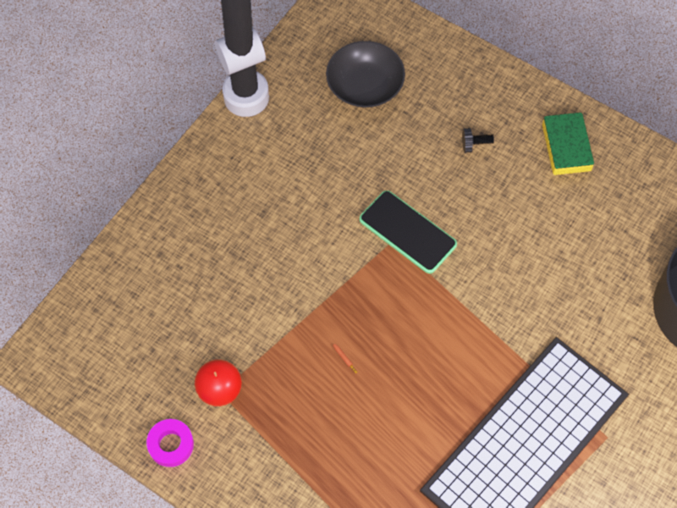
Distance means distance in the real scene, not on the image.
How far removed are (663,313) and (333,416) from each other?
0.49 meters

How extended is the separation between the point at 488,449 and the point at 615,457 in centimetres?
17.8

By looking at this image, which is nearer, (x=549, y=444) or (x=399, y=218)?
(x=549, y=444)

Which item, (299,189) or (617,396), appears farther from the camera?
(299,189)

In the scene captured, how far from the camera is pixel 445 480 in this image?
162.4 cm

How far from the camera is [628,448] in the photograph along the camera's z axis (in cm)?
166.1

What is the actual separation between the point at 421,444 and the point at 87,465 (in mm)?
871

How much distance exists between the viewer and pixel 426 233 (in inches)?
70.68

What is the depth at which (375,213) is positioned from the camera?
5.939 ft

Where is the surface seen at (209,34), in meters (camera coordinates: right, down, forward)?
(-0.293, -0.498, 2.714)

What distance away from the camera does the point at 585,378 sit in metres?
1.69

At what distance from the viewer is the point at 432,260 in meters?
1.78

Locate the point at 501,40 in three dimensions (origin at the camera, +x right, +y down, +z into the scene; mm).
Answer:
(368, -483, 2701)

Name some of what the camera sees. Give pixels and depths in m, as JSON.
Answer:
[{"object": "bolt", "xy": [474, 140], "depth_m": 1.847}, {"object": "phone", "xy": [408, 231], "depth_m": 1.797}]

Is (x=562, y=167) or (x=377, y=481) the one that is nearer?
(x=377, y=481)

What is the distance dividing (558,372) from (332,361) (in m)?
0.32

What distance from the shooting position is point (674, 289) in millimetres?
1759

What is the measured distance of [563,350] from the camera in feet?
5.59
